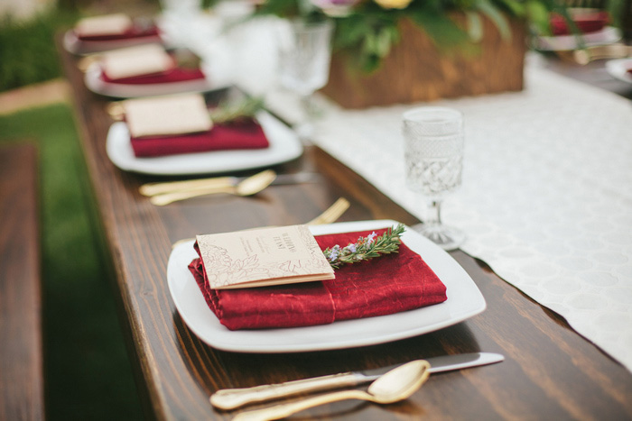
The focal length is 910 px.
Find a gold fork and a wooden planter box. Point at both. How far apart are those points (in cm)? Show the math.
Gold fork: pixel (316, 221), depth ~ 93.5 cm
Wooden planter box: pixel (431, 70), depth ~ 138.7 cm
Gap in the image plane ~ 28.5 cm
Depth gap = 138.7 - 93.5 = 45.2 cm
Total distance = sqrt(gap in the image plane**2 + depth gap**2) = sqrt(28.5**2 + 45.2**2) = 53.4 cm
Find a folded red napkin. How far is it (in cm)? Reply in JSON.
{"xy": [329, 295], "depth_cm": 72.5}
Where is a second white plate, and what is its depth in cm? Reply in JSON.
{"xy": [335, 331], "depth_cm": 71.7}
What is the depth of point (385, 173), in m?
1.105
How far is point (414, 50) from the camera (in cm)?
135.8
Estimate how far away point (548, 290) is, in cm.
80.7
